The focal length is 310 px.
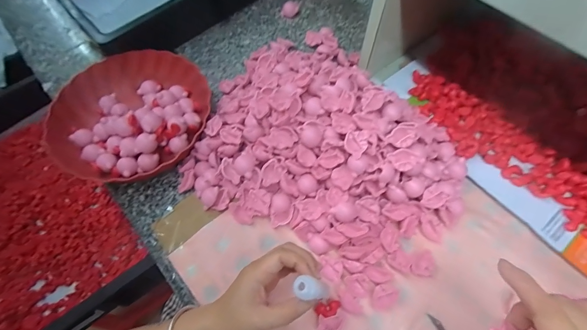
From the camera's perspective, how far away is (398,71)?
1.743 feet

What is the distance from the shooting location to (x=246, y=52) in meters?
0.585

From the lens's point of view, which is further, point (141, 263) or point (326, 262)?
point (141, 263)

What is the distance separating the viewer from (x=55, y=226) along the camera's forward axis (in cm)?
67.8

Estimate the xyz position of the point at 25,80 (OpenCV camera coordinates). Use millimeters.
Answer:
(-631, -199, 726)

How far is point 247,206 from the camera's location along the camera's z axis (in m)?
0.419

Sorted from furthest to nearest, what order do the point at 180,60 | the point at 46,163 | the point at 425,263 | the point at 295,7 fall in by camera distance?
the point at 46,163
the point at 295,7
the point at 180,60
the point at 425,263

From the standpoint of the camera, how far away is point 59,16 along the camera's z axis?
23.48 inches

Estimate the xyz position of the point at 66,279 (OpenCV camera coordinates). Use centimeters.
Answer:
(-45.4, 22.9, 61.7)

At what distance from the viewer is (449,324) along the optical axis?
36.7 centimetres

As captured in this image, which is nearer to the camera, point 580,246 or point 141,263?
point 580,246

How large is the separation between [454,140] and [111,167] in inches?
19.72

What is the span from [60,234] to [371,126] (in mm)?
670

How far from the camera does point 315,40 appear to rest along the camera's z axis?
574mm

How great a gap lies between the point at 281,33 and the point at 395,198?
1.300ft

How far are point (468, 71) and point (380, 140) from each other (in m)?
0.229

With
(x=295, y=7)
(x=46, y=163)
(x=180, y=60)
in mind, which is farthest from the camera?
(x=46, y=163)

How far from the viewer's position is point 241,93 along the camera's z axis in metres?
0.500

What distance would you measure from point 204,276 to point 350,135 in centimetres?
26.0

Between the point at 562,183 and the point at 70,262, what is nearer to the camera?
the point at 562,183

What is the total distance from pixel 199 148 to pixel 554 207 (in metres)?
0.498

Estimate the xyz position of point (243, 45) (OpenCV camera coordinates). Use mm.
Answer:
(-95, -229, 590)

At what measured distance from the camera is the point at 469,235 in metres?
0.429
